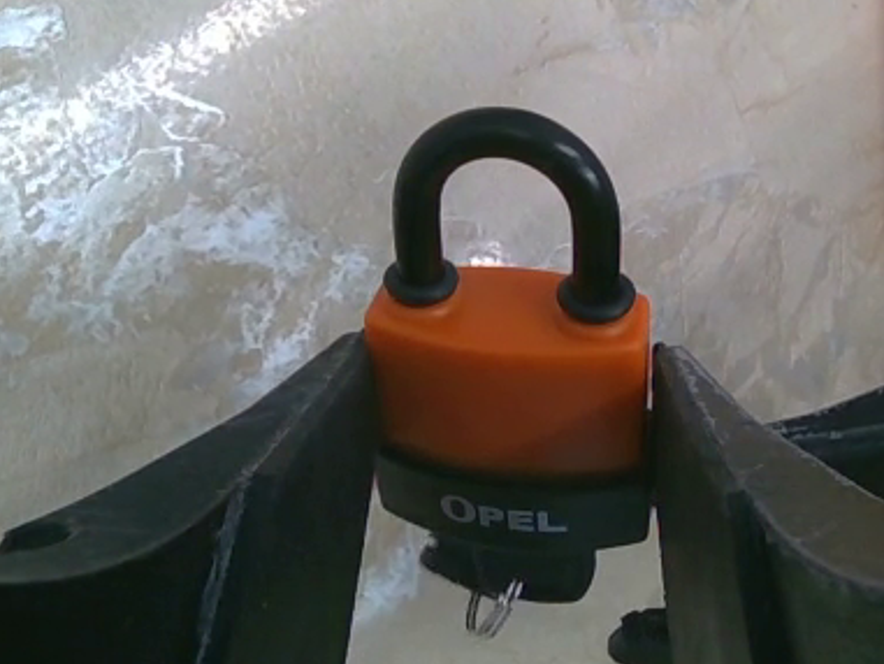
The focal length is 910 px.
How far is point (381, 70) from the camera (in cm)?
25.7
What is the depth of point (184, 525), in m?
0.07
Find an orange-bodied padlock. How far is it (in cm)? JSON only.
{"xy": [511, 370], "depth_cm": 12.7}
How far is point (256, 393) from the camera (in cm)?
23.1
